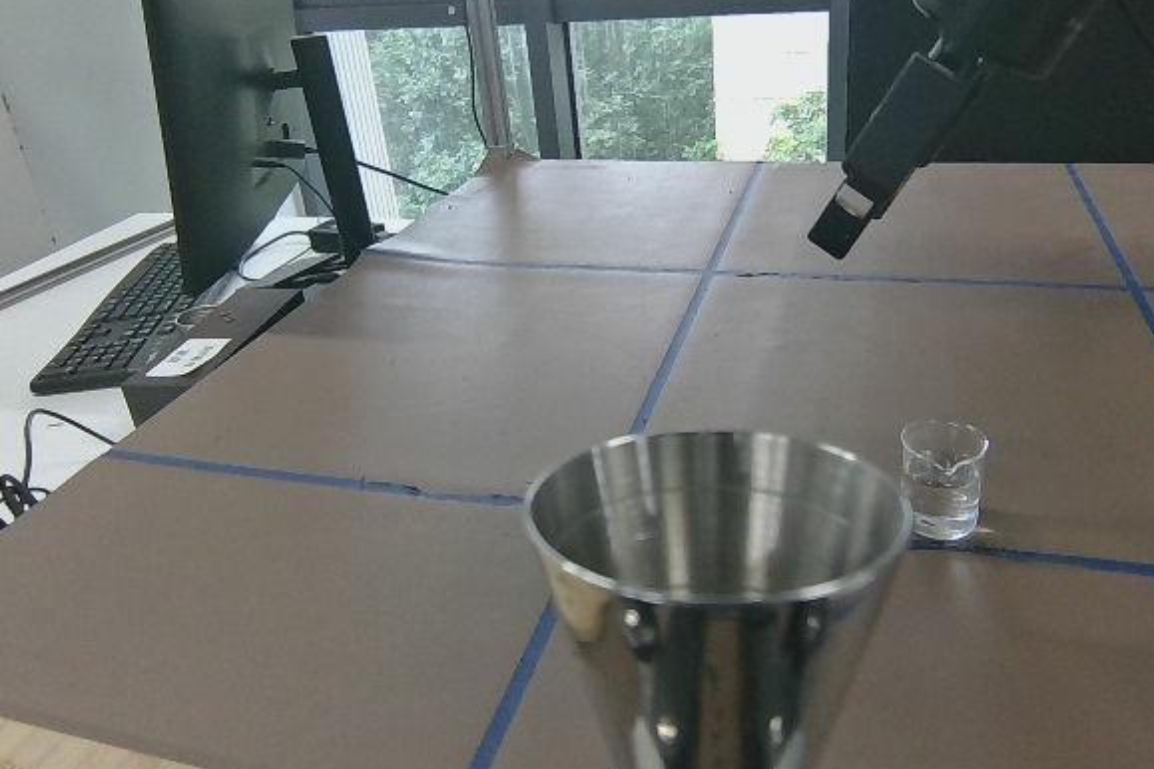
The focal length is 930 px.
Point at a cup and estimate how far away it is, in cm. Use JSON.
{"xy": [945, 451], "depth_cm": 57.9}
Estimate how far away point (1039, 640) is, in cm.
48.7
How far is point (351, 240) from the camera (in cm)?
115.0
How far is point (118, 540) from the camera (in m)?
0.614
